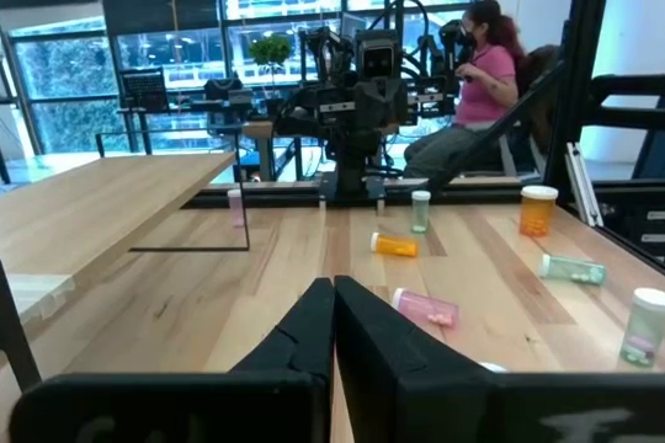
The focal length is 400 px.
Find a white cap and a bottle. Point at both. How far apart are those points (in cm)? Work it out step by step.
White cap: pixel (540, 192), depth ~ 56.9 cm
Bottle: pixel (386, 245), depth ~ 55.8 cm
Gap across the image ~ 23.8 cm
Depth gap = 56.9 - 55.8 = 1.1 cm
Distance = sqrt(gap across the image**2 + depth gap**2) = sqrt(23.8**2 + 1.1**2) = 23.8 cm
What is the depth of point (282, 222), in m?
0.701
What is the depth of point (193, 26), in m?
3.870
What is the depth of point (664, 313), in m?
0.308
